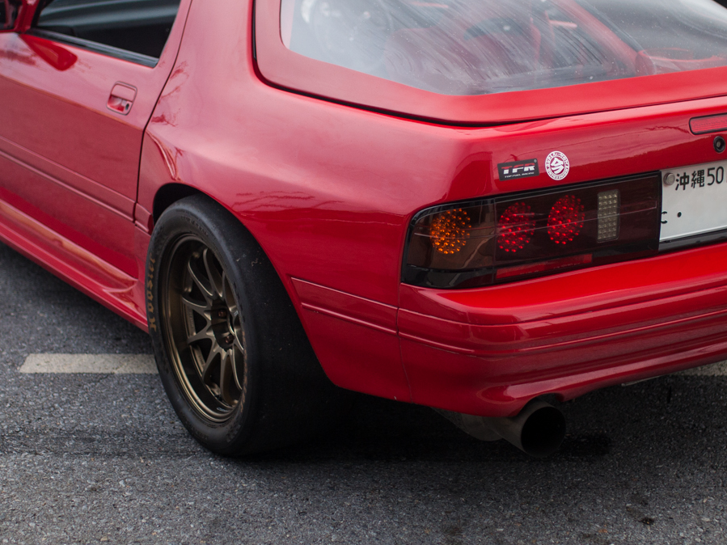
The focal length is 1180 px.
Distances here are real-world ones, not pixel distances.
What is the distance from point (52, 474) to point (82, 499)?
0.56 feet

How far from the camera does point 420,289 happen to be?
2557 mm

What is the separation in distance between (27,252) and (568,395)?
220 cm

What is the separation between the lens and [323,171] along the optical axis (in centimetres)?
271

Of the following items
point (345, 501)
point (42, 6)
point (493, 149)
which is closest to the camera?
point (493, 149)

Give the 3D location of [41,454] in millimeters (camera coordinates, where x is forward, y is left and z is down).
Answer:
(3193, 884, 501)

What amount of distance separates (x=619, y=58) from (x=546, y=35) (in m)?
0.20

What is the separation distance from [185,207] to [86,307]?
136cm

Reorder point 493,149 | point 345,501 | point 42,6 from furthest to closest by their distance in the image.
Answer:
1. point 42,6
2. point 345,501
3. point 493,149

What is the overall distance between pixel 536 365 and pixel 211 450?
1.04 meters

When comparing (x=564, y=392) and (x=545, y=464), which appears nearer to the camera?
(x=564, y=392)

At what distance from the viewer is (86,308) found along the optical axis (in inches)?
168

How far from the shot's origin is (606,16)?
10.5 feet

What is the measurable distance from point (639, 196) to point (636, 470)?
2.77ft

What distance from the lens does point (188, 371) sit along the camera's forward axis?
3.30 meters

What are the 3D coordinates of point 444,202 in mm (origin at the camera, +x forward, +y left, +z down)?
(2498, -170, -147)

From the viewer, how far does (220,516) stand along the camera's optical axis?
2898 mm

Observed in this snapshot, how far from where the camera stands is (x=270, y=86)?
116 inches

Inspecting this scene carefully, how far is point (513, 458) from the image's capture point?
127 inches

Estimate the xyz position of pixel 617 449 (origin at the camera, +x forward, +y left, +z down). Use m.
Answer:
(3.25, -0.70, 0.49)

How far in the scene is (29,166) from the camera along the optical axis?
402 cm

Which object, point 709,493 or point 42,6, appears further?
point 42,6
